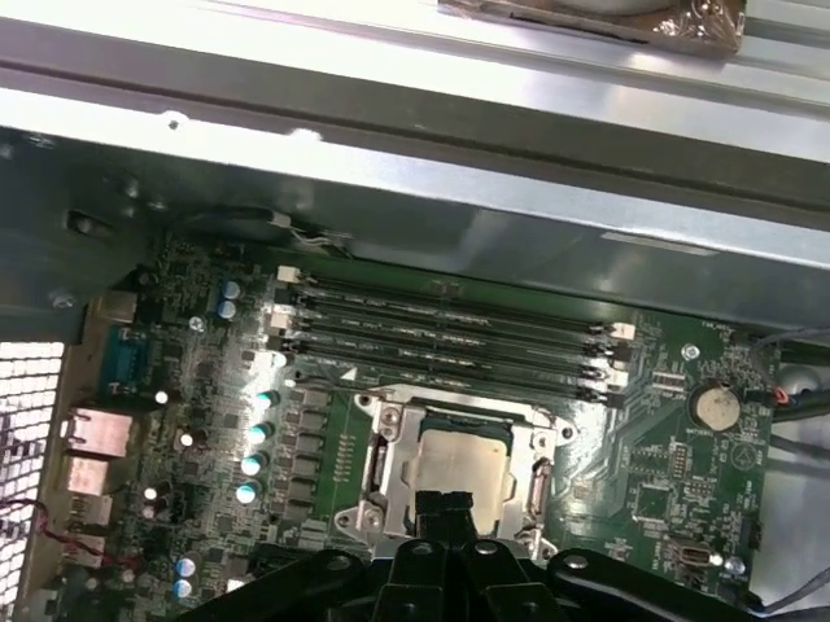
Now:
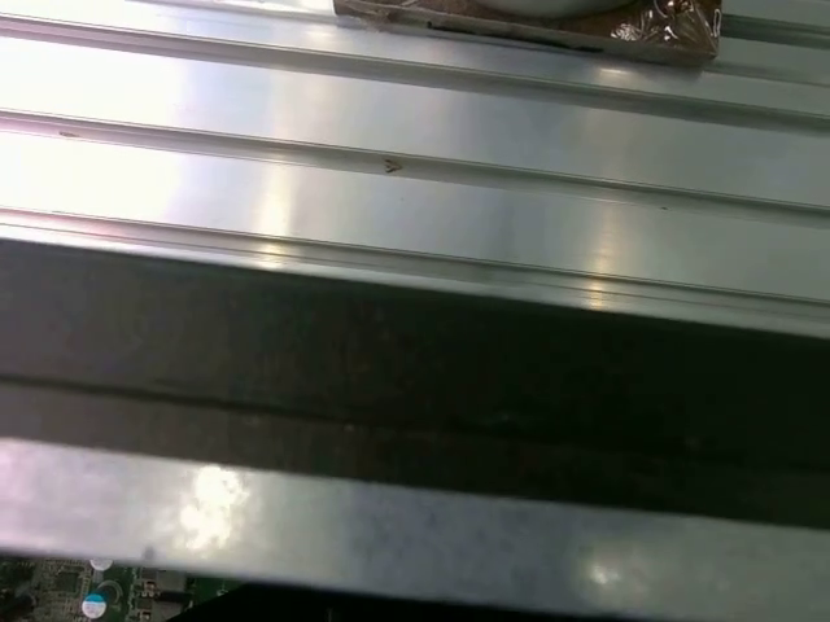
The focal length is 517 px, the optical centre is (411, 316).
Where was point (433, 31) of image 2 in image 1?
[514, 21]
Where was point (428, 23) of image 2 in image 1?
[511, 14]
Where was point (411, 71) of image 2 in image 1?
[494, 52]
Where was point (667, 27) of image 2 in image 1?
[700, 26]
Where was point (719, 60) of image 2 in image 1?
[741, 54]
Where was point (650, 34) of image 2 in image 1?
[687, 31]
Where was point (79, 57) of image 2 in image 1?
[233, 27]
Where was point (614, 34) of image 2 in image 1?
[657, 29]
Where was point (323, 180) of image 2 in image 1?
hidden
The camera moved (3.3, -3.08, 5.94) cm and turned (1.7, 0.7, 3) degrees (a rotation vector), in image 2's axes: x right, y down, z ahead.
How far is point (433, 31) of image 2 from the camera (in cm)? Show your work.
In image 1: (514, 21)
Lens distortion: small
Corrected for the turn = (514, 21) rotated by (-1.7, -0.7, -3) degrees = (491, 37)
Parallax in x = 491 - 433 = 58 px
Pixels from centre = 491 - 411 = 80 px
Depth = (focal length · move right - pixels from centre · move ahead) / parallax = (517 · 3.3 - 80 · 5.94) / 58 = (1706.1 - 475.2) / 58 = 1230.9 / 58 = 21.2 cm
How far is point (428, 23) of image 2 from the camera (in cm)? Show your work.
In image 1: (511, 14)
Lens distortion: small
Corrected for the turn = (511, 14) rotated by (-1.7, -0.7, -3) degrees = (488, 30)
Parallax in x = 488 - 428 = 60 px
Pixels from centre = 488 - 411 = 77 px
Depth = (focal length · move right - pixels from centre · move ahead) / parallax = (517 · 3.3 - 77 · 5.94) / 60 = (1706.1 - 457.38) / 60 = 1248.72 / 60 = 20.8 cm
